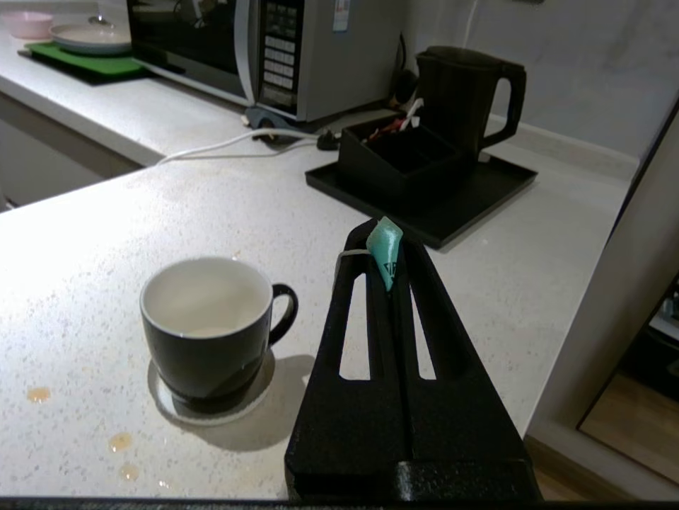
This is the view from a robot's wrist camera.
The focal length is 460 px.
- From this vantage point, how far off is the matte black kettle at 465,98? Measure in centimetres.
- Approx. 72.4 cm.
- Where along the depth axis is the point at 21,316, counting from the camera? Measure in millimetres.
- Approx. 417 mm.
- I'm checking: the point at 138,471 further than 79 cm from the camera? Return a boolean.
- False
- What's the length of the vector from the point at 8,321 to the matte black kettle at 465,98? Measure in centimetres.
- Approx. 65.8 cm.
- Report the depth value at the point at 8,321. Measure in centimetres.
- Approx. 41.0 cm.
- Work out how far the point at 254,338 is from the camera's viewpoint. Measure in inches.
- Approx. 13.0 in.
